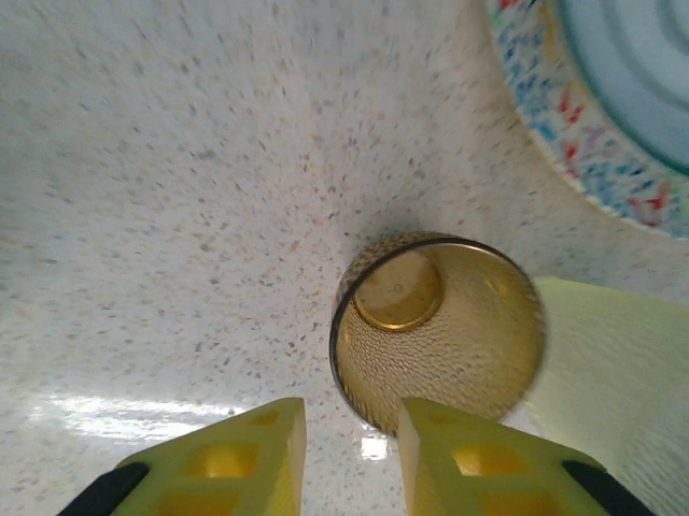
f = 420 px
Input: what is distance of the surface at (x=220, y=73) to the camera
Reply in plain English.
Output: The depth at the surface at (x=220, y=73) is 19.0 centimetres.
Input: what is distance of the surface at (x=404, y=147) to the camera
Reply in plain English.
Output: The depth at the surface at (x=404, y=147) is 20.2 centimetres.
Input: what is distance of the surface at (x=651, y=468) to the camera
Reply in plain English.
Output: The depth at the surface at (x=651, y=468) is 11.7 centimetres.
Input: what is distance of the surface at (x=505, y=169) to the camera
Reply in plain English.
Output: The depth at the surface at (x=505, y=169) is 20.7 centimetres.
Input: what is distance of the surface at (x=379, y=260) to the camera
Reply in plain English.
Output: The depth at the surface at (x=379, y=260) is 13.2 centimetres.
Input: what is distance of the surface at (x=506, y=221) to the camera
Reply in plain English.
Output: The depth at the surface at (x=506, y=221) is 21.3 centimetres.
